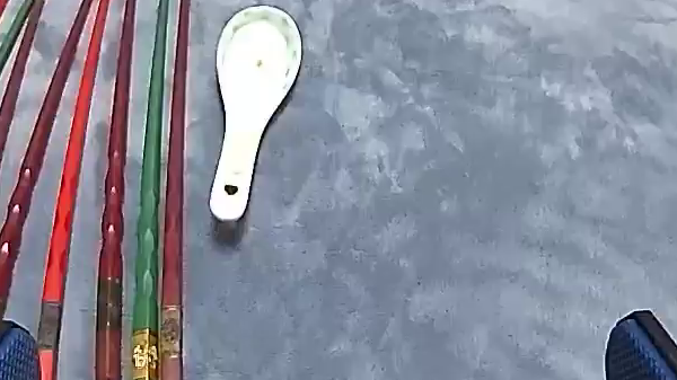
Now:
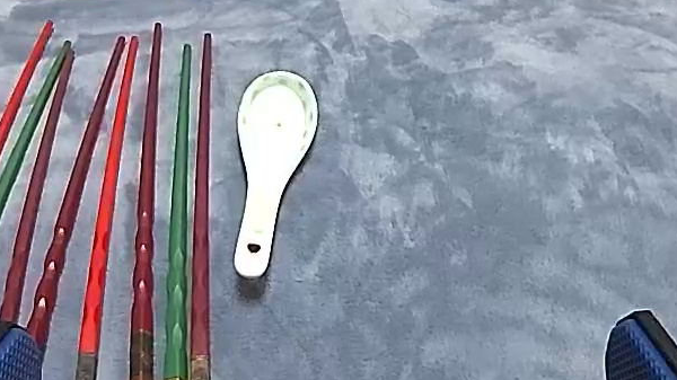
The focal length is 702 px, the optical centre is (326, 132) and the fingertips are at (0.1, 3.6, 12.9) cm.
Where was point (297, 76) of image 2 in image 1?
[280, 11]
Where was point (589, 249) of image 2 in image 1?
[587, 200]
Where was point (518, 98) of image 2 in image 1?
[512, 42]
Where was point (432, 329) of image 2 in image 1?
[421, 280]
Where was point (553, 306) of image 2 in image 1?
[548, 259]
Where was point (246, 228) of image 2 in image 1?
[223, 169]
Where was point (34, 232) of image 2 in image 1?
out of view
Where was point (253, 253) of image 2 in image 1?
[231, 195]
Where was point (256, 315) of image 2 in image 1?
[233, 262]
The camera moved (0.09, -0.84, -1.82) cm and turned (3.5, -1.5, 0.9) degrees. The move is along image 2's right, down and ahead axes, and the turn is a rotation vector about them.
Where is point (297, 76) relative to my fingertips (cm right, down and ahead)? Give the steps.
Same point in image 1: (280, 11)
Lens distortion: small
Without the rotation = (280, 11) rotated by (-3.5, 1.5, -0.9) degrees = (297, 55)
Parallax in y = 55 − 76 = -21 px
Pixels from centre = 55 − 132 = -77 px
Depth = (focal length × move down − pixels from centre × move ahead) / parallax = (702 × (-0.84) − (-77) × (-1.82)) / (-21) = (-589.68 − 140.14) / (-21) = -729.82 / (-21) = 34.8 cm
Right of the camera = (x − centre x) × depth / focal length = (297 − 326) × 34.8 / 702 = -1.4 cm
Down from the camera = (y − centre y) × depth / focal length = (76 − 132) × 34.8 / 702 = -2.8 cm
From the fingertips = (right, down, depth) − fingertips = (-1.4, -2.8, 34.8) − (0.1, 3.6, 12.9) = (-1.5, -6.4, 21.9) cm
Between the fingers? no
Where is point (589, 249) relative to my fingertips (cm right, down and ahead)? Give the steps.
Same point in image 1: (587, 200)
Lens distortion: too large to triangulate
Depth by eye ≈ 29.7 cm
Right of the camera ≈ 11.8 cm
Down from the camera ≈ 5.3 cm
From the fingertips = (right, down, depth) − fingertips = (11.8, 5.3, 29.7) − (0.1, 3.6, 12.9) = (11.7, 1.7, 16.8) cm
Between the fingers? no
